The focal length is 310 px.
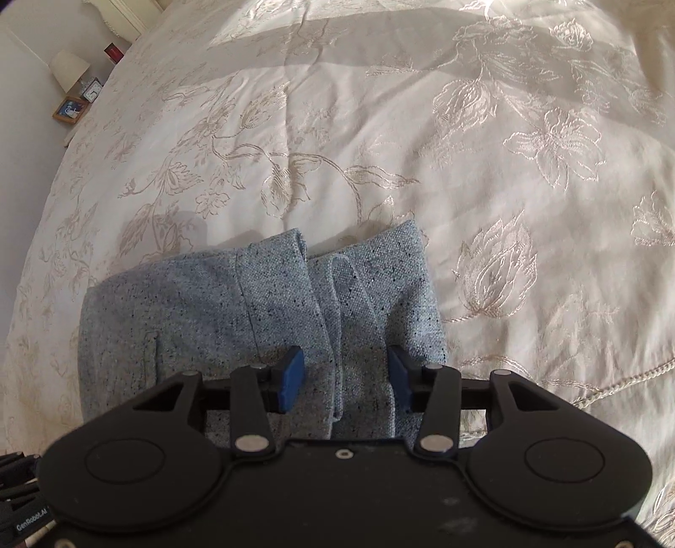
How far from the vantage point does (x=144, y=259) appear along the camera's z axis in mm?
255

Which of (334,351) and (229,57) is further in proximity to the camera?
(229,57)

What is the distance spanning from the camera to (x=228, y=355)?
0.144m

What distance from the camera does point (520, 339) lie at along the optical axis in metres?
0.148

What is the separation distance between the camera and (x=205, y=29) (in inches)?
21.20

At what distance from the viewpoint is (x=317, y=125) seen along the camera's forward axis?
0.237 meters

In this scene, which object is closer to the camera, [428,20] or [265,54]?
[428,20]

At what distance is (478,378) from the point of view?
0.149 metres

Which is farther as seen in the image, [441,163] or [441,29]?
[441,29]

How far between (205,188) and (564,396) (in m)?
0.308

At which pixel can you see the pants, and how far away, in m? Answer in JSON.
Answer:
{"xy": [210, 304], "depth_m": 0.150}

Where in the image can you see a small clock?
(93, 89)

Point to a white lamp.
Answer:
(70, 70)

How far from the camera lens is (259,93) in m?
0.283

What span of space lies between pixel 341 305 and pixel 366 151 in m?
0.127

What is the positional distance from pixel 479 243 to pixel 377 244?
0.222 feet

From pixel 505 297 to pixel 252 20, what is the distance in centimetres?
65.1

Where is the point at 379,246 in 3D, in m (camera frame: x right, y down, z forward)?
(0.016, -0.014, 0.147)

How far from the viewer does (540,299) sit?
15.1 centimetres

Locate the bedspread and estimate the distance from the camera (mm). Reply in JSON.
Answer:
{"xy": [464, 168], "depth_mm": 187}

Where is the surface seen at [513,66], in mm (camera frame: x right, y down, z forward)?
(146, -183, 198)
